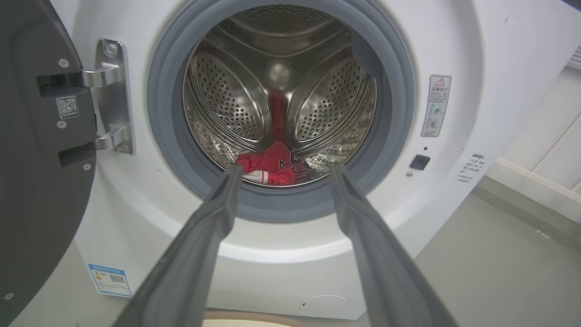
**If you stretched a string from pixel column 116, row 14 straight to pixel column 499, row 307, how long would it be? Measure in centimetres.**
120.1

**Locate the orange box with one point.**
no orange box in view

**Depth to pixel column 287, row 310, please. Measure in centimetres.**
51.8

